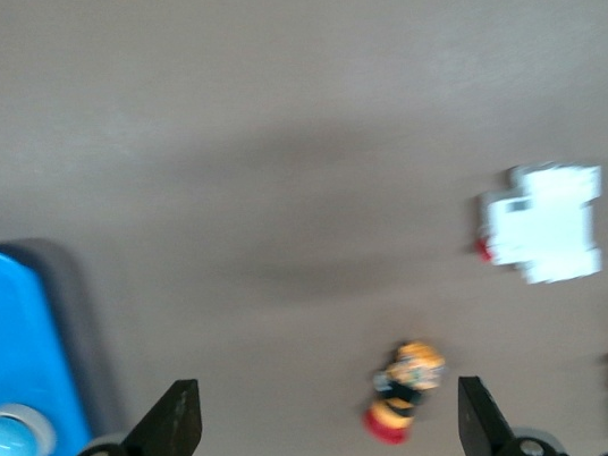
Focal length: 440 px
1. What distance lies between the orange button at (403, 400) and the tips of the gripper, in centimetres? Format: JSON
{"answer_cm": 19.9}
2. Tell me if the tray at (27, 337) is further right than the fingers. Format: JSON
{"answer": false}
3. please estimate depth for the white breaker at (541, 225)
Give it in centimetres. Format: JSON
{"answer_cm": 29.1}
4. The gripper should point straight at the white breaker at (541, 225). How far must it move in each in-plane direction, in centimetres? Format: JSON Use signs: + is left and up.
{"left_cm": -13.4, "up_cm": 4.5}
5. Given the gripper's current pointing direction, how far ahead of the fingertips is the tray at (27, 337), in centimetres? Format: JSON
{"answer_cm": 21.5}
